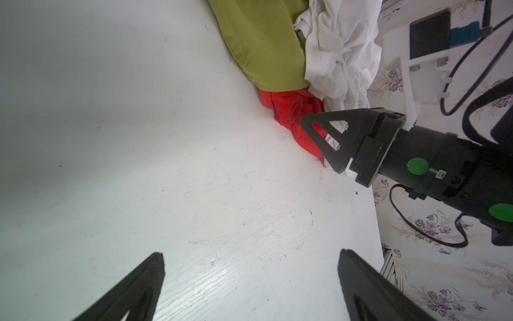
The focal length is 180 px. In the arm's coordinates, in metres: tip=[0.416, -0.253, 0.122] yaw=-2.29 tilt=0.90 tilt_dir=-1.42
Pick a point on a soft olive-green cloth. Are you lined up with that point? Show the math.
Soft olive-green cloth: pixel (255, 22)
Going straight down, the gripper lands at: (179, 230)
Error right in the picture: about 0.061 m
Error up in the picture: about 0.226 m
Picture right, in the arm's axes = (cos(yaw), sin(yaw)) = (cos(-2.29), sin(-2.29)) = (-0.659, -0.752)
Picture up, in the arm's axes = (-sin(yaw), cos(yaw)) = (0.752, -0.659)
Move = error right * picture right + error up * picture up = 0.061 * (-0.659, -0.752) + 0.226 * (0.752, -0.659) = (0.130, -0.195) m
New position = tip + move = (0.416, -0.253) + (0.130, -0.195) = (0.546, -0.448) m
Distance to move = sqrt(0.130^2 + (-0.195)^2) = 0.234 m
Lined up (within 0.02 m)? 0.234 >= 0.02, so no
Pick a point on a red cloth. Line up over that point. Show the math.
Red cloth: pixel (294, 104)
Going straight down, the gripper lands at: (179, 230)
Error right in the picture: about 0.140 m
Error up in the picture: about 0.153 m
Picture right, in the arm's axes = (cos(yaw), sin(yaw)) = (cos(-2.29), sin(-2.29)) = (-0.659, -0.752)
Picture up, in the arm's axes = (-sin(yaw), cos(yaw)) = (0.752, -0.659)
Move = error right * picture right + error up * picture up = 0.140 * (-0.659, -0.752) + 0.153 * (0.752, -0.659) = (0.023, -0.206) m
New position = tip + move = (0.416, -0.253) + (0.023, -0.206) = (0.439, -0.459) m
Distance to move = sqrt(0.023^2 + (-0.206)^2) = 0.207 m
Lined up before moving (within 0.02 m)? 0.207 >= 0.02, so no
